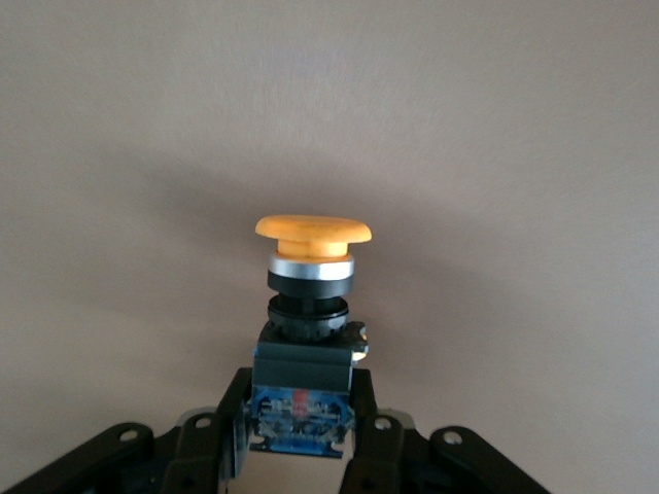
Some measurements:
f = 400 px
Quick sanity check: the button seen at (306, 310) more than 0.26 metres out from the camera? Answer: nope
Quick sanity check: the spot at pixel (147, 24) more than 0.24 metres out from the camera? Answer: nope
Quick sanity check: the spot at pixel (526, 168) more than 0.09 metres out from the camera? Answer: yep
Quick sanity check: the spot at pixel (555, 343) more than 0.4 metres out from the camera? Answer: nope
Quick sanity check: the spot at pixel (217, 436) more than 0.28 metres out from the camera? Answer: nope
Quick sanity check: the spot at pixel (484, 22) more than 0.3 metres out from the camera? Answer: nope
